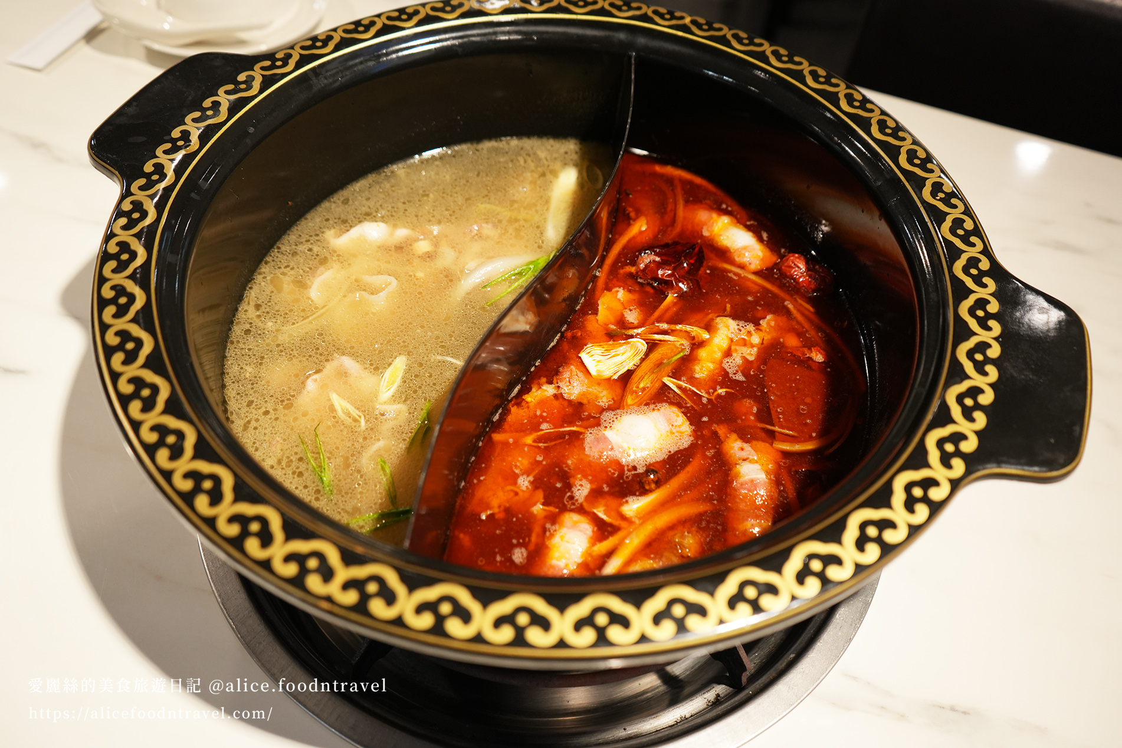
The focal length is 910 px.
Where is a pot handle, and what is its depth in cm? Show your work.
Location: (1018, 383)
Edges: (1011, 275), (1020, 476)
Size in the image = √((1020 − 1011)² + (476 − 275)²) = 201 px
Actual size ≈ 6.9 cm
Depth = focal length × actual size / size in the image = 910 × 6.9 / 201 = 31.2 cm
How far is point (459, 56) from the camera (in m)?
0.42
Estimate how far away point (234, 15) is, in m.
0.54
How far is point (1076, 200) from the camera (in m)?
0.52
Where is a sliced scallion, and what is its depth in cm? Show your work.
Location: (323, 462)
Edges: (312, 430), (330, 496)
Size in the image = √((330 − 312)² + (496 − 430)²) = 68 px
Actual size ≈ 2.7 cm
Depth = focal length × actual size / size in the image = 910 × 2.7 / 68 = 36.1 cm
